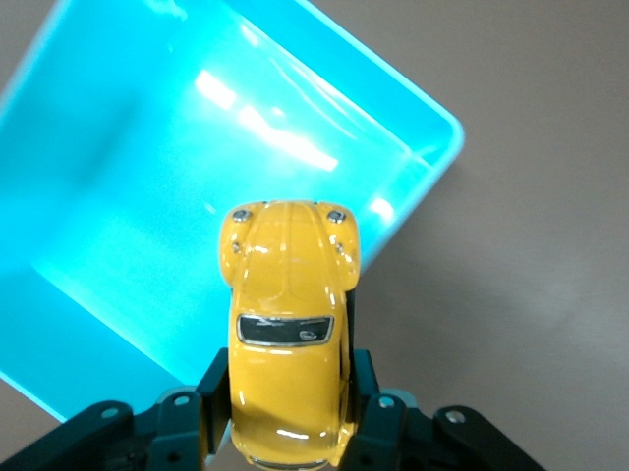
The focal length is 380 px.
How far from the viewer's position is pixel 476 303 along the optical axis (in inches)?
13.08

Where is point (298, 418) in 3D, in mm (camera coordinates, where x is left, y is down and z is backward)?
(6, 58, -123)

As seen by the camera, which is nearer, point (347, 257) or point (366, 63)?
point (347, 257)

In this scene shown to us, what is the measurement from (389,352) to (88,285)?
0.932ft

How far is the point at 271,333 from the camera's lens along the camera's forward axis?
4.66 inches

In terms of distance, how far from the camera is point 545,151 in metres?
0.312

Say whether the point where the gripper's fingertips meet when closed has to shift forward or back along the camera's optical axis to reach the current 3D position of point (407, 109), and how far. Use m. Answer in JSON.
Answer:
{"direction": "forward", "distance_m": 0.094}

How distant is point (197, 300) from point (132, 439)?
24.8 centimetres

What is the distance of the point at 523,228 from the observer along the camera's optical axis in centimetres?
32.1

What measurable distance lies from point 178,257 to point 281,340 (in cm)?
25.3

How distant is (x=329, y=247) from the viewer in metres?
0.125

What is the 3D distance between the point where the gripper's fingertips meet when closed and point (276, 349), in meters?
0.054

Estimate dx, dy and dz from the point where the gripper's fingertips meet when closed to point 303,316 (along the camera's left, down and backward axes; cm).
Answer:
(-0.6, -3.8, 4.5)

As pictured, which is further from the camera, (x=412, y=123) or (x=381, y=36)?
(x=381, y=36)

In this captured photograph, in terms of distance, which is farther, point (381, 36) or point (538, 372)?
point (538, 372)

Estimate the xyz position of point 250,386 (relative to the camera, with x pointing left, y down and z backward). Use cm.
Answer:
(2.2, 4.7, -12.2)

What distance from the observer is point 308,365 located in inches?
4.68

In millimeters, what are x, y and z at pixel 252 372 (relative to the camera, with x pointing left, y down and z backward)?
(21, 42, -120)

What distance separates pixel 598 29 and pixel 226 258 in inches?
13.71

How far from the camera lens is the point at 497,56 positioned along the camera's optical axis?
304 mm

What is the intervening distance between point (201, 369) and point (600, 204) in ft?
1.243

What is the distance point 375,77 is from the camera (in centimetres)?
24.4

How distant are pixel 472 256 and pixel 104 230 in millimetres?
327

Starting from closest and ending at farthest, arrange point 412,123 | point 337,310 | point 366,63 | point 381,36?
1. point 337,310
2. point 366,63
3. point 412,123
4. point 381,36

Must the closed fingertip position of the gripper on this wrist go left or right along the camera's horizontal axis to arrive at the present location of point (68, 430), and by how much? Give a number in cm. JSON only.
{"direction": "left", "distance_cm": 5.7}

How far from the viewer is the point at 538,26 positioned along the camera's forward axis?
11.82 inches

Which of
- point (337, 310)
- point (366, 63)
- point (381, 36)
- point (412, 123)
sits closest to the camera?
point (337, 310)
